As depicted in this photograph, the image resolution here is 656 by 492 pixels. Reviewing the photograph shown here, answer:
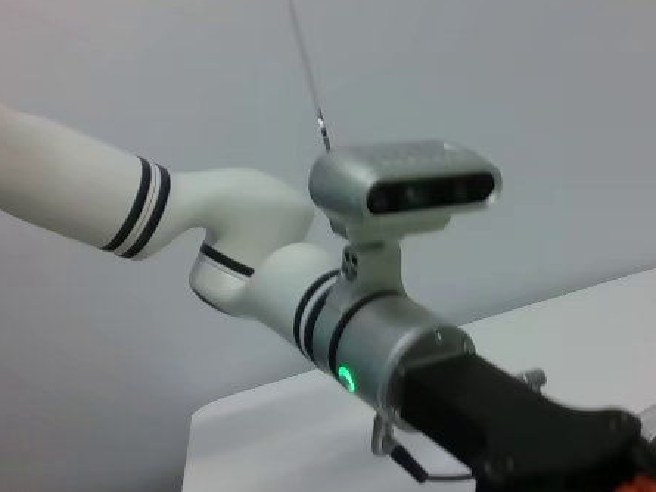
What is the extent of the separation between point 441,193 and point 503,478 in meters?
0.160

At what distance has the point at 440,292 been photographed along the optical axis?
0.906 meters

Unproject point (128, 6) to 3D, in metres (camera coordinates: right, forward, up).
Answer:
(-0.182, 0.829, 0.220)

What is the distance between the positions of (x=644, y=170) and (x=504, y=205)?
148 mm

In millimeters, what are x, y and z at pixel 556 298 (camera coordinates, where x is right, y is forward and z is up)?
(231, 894, -53)

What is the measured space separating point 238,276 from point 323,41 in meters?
0.324

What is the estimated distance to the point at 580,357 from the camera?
28.71 inches

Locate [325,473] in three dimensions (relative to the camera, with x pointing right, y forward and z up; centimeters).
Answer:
(-0.2, 64.6, -16.2)

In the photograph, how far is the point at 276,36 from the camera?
0.845 meters

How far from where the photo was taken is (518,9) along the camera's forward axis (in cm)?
85.2

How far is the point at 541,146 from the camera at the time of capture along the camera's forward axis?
0.882m

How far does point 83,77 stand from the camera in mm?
838

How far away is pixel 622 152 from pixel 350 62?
291mm

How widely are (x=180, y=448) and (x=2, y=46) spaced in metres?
0.412

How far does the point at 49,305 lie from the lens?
33.91 inches

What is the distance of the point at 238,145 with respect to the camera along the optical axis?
2.831 ft

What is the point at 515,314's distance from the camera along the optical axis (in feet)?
2.889

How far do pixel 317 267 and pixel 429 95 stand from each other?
354mm
